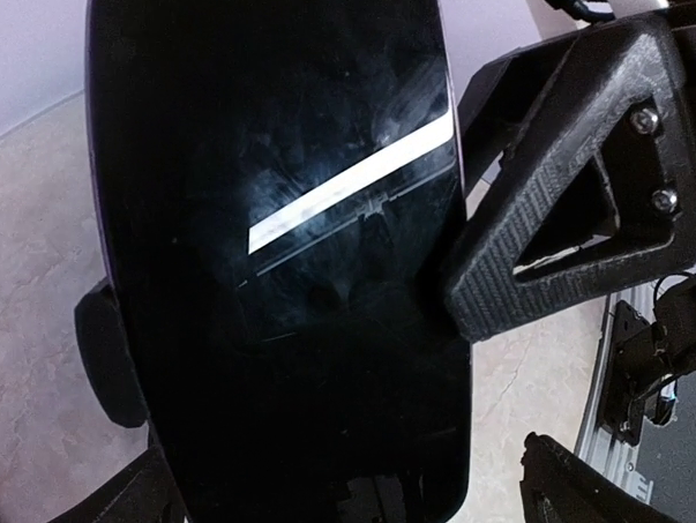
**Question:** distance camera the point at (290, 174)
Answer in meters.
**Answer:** About 0.067 m.

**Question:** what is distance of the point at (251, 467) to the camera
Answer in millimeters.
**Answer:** 73 mm.

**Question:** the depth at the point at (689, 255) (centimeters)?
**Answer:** Maybe 8.1 cm.

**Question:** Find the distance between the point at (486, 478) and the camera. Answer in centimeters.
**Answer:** 29.4 cm from the camera.

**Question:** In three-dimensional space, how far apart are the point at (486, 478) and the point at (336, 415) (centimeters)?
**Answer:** That's roughly 29.0 cm.

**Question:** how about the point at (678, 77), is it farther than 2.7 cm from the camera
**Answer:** Yes

